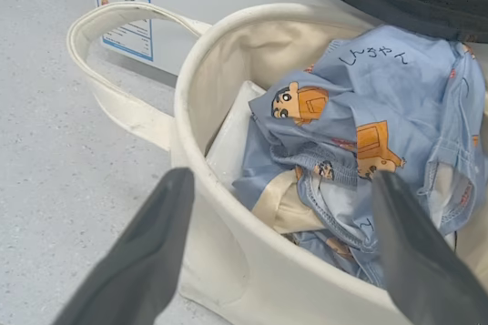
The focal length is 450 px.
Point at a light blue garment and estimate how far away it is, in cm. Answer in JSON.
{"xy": [361, 115], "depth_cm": 30.9}
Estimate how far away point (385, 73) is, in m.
0.349
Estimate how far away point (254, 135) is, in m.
0.404
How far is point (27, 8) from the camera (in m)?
0.647
